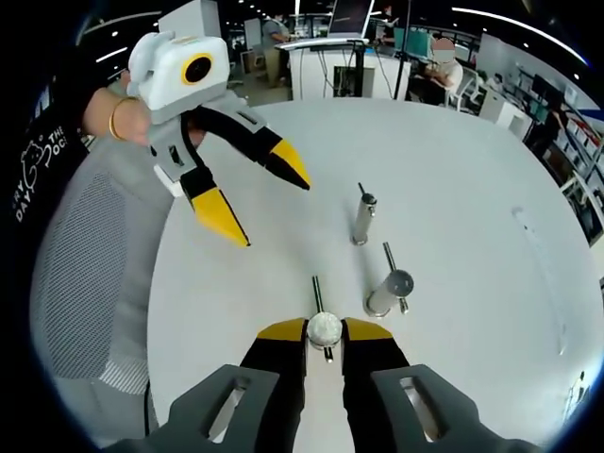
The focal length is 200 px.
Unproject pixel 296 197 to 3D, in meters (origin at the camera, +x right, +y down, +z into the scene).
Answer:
(-0.021, -0.041, 0.247)

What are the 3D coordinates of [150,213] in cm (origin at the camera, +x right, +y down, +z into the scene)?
(-26.3, -2.6, 24.2)

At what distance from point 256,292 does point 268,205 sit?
0.109m

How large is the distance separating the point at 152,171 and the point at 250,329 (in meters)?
0.295

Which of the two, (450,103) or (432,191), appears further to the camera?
(450,103)

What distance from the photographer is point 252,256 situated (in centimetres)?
20.4

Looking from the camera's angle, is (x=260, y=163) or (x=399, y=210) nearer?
(x=260, y=163)

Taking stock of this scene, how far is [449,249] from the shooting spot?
0.197 m

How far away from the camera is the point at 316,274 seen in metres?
0.190

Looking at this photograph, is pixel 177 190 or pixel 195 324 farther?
pixel 195 324

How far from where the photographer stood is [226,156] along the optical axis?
31.4cm

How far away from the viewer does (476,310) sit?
15.3cm

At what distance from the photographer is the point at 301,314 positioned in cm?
16.9

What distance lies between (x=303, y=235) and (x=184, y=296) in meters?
0.151

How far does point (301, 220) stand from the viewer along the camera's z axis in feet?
0.745

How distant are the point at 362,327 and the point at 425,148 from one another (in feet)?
1.152

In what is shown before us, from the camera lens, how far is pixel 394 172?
27.2 centimetres

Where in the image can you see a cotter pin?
(316,288)
